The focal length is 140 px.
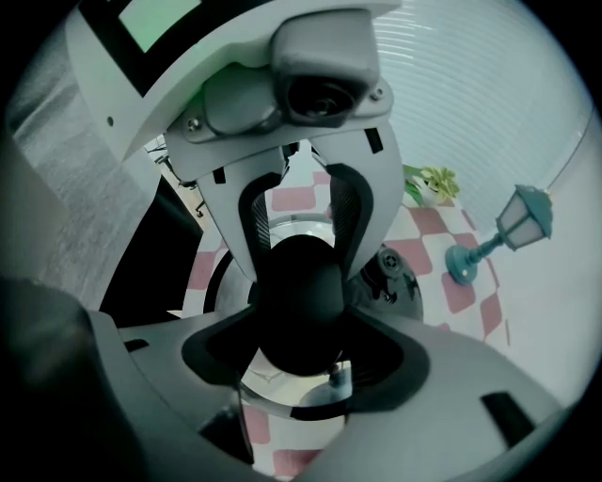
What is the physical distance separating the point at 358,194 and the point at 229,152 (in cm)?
7.7

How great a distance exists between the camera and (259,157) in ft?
0.217

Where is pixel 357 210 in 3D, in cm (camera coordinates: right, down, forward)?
(3.7, -2.0, 8.9)

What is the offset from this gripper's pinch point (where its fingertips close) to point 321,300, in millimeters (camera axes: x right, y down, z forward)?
(19, -17, -27)

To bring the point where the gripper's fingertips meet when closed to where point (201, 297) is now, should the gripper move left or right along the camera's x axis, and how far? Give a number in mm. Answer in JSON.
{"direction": "left", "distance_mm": 126}

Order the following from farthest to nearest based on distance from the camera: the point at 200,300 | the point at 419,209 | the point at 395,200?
1. the point at 419,209
2. the point at 200,300
3. the point at 395,200

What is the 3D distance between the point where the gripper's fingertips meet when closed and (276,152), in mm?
106

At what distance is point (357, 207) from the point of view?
3.50 inches

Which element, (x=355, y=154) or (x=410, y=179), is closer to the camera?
(x=355, y=154)

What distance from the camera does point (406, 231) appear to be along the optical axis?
0.207m

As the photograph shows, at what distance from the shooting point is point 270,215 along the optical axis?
0.228 m

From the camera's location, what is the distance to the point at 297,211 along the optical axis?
230 mm

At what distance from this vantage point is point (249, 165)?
68 mm

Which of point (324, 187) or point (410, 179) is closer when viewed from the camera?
point (410, 179)

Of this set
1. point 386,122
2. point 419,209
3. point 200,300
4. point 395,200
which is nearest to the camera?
point 386,122

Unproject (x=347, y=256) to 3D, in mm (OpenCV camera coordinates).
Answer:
(35, 12, 104)

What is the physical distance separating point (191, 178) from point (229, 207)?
0.030m

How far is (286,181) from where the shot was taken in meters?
0.275

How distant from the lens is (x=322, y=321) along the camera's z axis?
7.3 centimetres

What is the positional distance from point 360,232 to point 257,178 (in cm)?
7.4

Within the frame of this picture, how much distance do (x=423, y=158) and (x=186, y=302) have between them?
64.7cm

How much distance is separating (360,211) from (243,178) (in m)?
0.074

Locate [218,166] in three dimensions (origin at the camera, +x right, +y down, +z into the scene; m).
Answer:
(-0.045, -0.040, 0.066)

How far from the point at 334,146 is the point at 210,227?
240 millimetres

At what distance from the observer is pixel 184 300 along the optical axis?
155 mm

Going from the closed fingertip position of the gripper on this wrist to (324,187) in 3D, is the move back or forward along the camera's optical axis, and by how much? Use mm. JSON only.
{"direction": "forward", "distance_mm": 153}

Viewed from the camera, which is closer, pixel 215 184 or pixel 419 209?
pixel 215 184
